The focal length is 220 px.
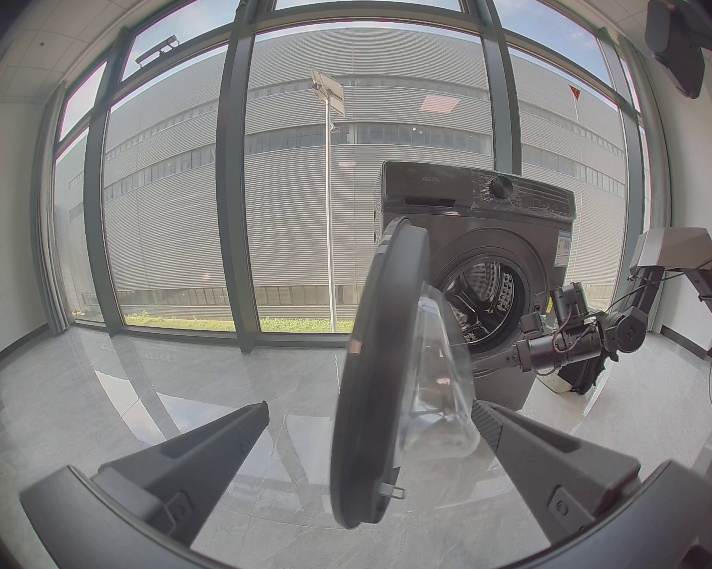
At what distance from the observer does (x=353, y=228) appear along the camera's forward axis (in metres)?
1.147

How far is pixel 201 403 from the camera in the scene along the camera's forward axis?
77.2cm

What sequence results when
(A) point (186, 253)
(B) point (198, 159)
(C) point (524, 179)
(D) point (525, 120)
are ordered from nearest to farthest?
1. (C) point (524, 179)
2. (D) point (525, 120)
3. (B) point (198, 159)
4. (A) point (186, 253)

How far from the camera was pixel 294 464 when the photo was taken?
1.806 feet

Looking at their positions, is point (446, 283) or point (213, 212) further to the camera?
point (213, 212)

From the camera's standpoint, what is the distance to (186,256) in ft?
3.964

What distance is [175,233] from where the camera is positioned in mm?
1168

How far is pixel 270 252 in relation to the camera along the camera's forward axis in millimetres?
1194

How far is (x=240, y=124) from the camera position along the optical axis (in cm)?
96.6

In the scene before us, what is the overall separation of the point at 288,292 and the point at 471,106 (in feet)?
4.973

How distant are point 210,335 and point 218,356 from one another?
0.250 m

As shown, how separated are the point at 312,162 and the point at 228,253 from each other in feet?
2.101

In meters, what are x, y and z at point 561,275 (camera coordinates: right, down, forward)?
(0.629, -0.034, 0.507)

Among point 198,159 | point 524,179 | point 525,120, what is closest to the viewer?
point 524,179

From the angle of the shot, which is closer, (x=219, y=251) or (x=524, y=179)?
(x=524, y=179)

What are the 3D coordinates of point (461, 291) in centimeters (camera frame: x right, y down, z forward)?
(42.8, 2.4, 83.3)

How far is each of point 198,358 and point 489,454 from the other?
1.520m

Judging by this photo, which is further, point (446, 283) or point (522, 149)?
point (522, 149)

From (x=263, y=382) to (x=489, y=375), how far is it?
3.157 ft

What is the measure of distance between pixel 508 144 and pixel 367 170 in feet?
2.515

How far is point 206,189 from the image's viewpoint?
3.596ft

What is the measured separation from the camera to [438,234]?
1.620 feet

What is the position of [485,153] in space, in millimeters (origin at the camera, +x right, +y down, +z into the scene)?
(718, -745, 1003)
